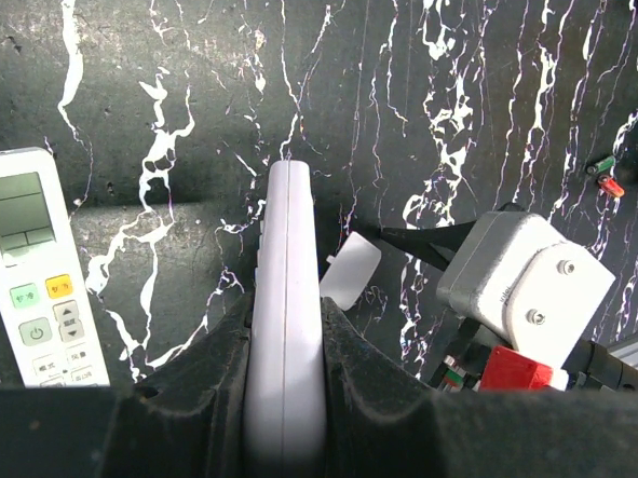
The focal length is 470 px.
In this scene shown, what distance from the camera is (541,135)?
16.19 inches

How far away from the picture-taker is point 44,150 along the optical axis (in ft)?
0.62

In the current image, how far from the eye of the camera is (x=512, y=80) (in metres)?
0.37

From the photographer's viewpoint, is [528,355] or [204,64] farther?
[204,64]

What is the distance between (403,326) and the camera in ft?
1.24

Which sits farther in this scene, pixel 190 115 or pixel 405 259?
pixel 405 259

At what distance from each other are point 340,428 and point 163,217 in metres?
0.19

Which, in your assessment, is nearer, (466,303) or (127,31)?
(466,303)

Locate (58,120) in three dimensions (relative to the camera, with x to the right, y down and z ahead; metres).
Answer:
(-0.116, -0.053, 0.201)

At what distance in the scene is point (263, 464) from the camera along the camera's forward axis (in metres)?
0.08

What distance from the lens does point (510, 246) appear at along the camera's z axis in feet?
0.53

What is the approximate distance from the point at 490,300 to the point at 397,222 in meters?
0.18

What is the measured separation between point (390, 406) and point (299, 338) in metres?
0.04

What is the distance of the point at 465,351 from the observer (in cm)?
19.6

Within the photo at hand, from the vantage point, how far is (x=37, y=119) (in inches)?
7.74

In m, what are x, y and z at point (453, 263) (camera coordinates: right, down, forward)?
(0.052, 0.010, 0.185)

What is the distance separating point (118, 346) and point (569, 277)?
21.5 centimetres

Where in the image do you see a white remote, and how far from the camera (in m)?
(286, 298), 0.113 m
